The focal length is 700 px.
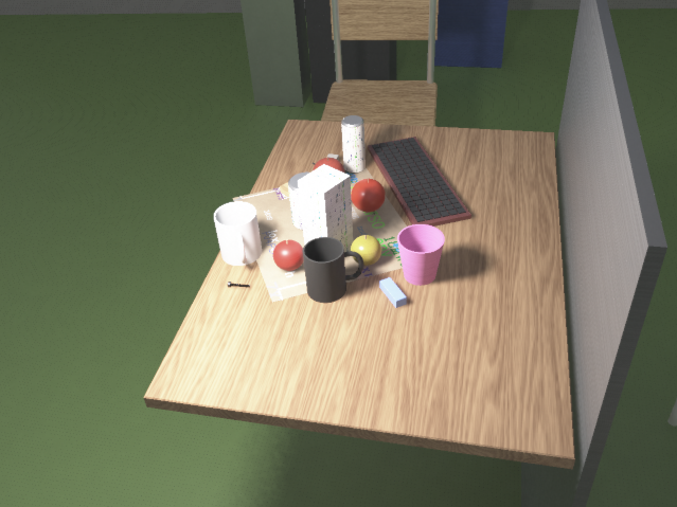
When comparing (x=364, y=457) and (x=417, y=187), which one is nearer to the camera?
(x=417, y=187)

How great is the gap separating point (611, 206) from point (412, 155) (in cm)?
75.8

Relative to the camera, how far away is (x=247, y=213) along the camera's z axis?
1.47 meters

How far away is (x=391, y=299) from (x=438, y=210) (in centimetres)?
29.8

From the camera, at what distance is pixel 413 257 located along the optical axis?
1323mm

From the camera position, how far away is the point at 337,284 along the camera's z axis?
133.2cm

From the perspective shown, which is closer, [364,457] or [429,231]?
[429,231]

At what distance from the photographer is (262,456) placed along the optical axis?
2.07 metres

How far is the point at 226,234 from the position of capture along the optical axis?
4.608 ft

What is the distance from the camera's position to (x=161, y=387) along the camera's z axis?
1209 mm

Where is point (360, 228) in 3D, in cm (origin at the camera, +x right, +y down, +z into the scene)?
(4.9, -5.6, 153.1)

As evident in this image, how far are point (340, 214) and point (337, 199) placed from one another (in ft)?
0.13

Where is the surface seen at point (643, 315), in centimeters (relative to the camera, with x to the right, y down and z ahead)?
(36.7, 7.5, 84.9)

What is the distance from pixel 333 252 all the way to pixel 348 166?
1.275 feet

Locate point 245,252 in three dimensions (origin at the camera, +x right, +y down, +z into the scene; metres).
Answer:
(-0.192, -0.002, 1.434)

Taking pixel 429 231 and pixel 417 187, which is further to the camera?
pixel 417 187

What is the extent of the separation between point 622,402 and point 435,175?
104.4 cm

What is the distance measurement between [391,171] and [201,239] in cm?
142.7

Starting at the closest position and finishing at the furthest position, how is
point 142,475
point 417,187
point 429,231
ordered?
point 429,231
point 417,187
point 142,475

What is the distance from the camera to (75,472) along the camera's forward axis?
206.2 centimetres

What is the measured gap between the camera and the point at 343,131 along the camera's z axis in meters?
1.64

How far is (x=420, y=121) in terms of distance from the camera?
2.65m

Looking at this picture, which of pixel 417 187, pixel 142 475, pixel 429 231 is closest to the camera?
pixel 429 231
